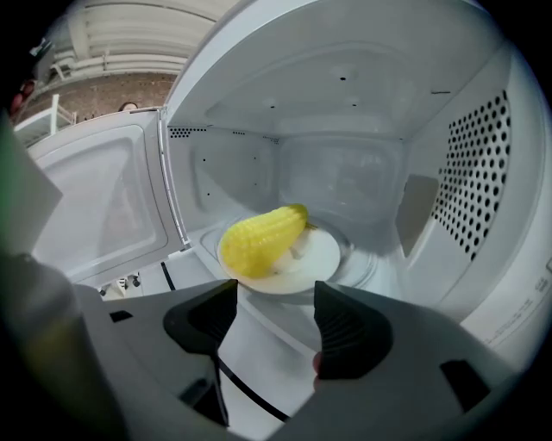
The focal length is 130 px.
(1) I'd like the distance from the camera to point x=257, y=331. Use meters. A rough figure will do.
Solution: Estimated at 0.12 meters.
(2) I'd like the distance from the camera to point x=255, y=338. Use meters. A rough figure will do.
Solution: Estimated at 0.11 meters.
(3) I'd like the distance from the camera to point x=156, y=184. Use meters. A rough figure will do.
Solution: Estimated at 0.16 meters.
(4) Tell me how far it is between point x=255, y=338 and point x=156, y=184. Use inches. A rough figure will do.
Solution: 10 inches or so.
